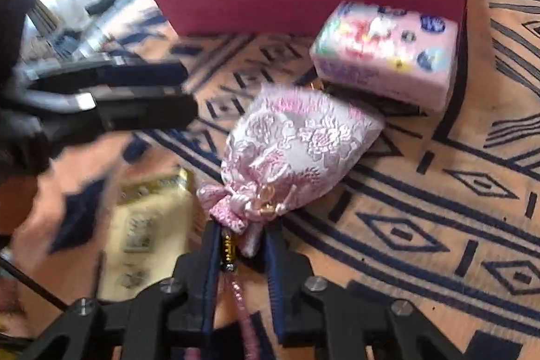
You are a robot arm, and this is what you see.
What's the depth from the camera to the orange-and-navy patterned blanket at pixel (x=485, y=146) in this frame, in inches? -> 4.4 in
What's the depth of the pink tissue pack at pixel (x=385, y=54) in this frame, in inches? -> 4.6 in
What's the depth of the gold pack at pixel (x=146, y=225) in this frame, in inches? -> 5.5 in
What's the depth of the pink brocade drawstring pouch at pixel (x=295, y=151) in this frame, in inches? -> 4.8 in
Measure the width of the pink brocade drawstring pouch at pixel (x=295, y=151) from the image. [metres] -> 0.055 m
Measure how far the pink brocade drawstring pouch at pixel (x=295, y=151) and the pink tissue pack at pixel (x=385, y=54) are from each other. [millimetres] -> 65 mm
